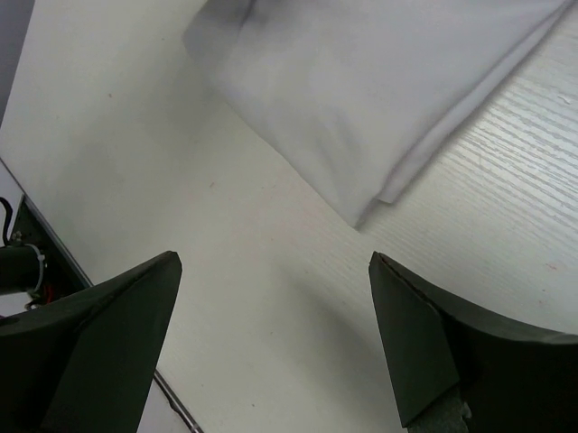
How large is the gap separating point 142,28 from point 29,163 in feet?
0.961

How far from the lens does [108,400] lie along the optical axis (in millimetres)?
92

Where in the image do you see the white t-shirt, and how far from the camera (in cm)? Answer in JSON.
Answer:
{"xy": [361, 90], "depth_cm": 25.6}

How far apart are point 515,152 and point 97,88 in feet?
1.480

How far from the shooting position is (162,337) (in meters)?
0.130

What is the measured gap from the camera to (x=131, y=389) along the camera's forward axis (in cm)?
10.5

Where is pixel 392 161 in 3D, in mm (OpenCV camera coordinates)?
(71, -42, 245)

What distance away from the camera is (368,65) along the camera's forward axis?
25.3cm

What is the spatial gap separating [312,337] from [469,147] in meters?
0.176

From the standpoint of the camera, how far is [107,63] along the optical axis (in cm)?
42.1

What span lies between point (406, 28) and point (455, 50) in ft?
0.124

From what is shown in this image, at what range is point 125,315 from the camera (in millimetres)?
100

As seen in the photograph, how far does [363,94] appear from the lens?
255 millimetres

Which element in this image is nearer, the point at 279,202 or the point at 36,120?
the point at 279,202

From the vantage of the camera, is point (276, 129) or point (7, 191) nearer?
point (276, 129)

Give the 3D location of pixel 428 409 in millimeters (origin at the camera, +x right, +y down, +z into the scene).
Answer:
(36, 48, 90)

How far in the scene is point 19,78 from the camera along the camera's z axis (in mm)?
541

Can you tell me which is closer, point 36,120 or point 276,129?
point 276,129
